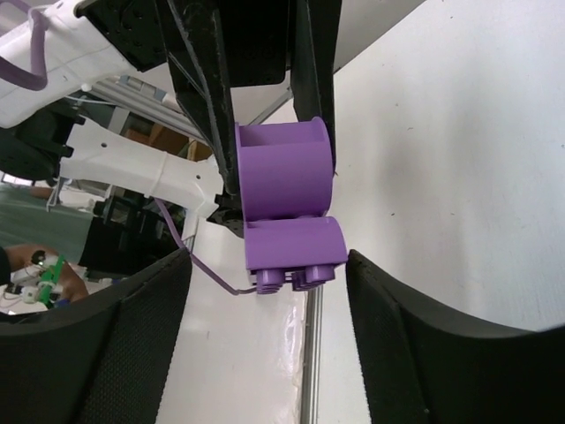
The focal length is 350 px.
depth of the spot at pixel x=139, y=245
2.179 m.
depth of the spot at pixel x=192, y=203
0.474 m.
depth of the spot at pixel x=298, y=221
0.117 m.
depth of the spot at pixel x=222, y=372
0.620 m.
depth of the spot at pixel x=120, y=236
2.143 m.
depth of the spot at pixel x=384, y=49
0.534 m.
